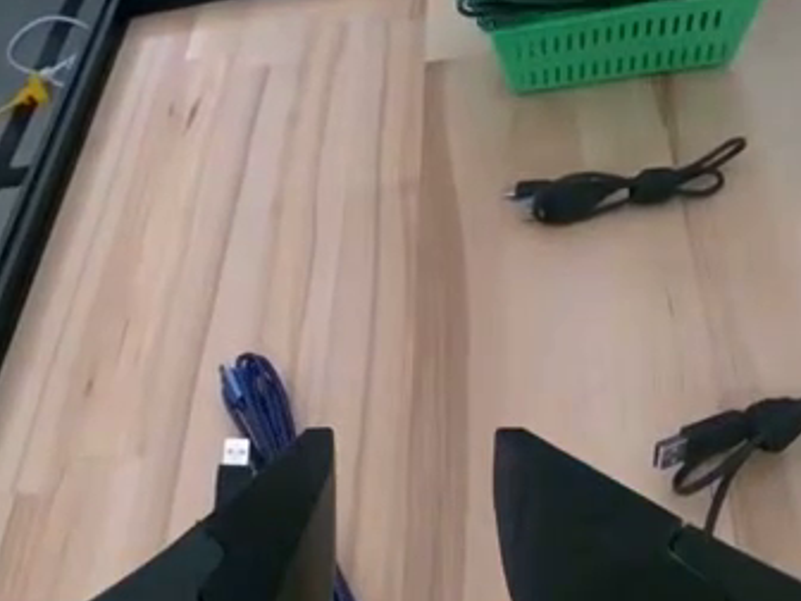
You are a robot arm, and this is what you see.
Q: Sideways, where's the green basket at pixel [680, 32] compared to the fingertips?
a) right: 17.0 cm b) left: 17.0 cm
A: a
Q: by how far is the green basket above or below the gripper axis in the wrist cam image
a) down: 6.7 cm b) up: 6.7 cm
A: b
Q: Would the gripper still be short of the green basket after advancing 17 cm in the direction it points?
a) Yes b) No
A: a
